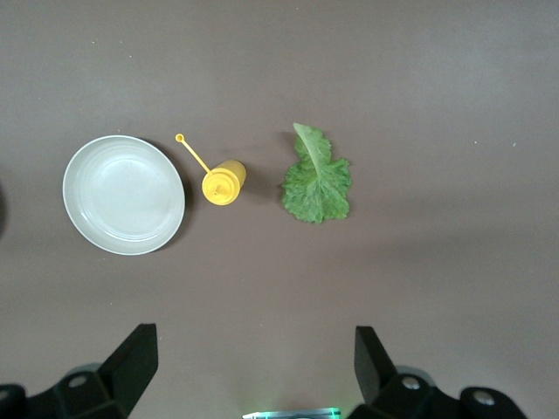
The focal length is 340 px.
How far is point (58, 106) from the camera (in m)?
0.537
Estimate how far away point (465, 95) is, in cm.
53.3
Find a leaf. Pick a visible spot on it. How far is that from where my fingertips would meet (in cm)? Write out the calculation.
Where the fingertips would meet: pixel (259, 333), depth ~ 16.4 cm
Leaf: pixel (317, 183), depth ~ 54.2 cm
Ahead = object depth - fingertip depth = 54.2 - 16.4 = 37.8 cm
Right of the fingertips ~ 6.8 cm
Down from the fingertips ~ -10.3 cm
Straight-line distance = sqrt(ahead**2 + right**2 + down**2) = sqrt(37.8**2 + 6.8**2 + (-10.3)**2) = 39.8 cm
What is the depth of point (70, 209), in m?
0.551
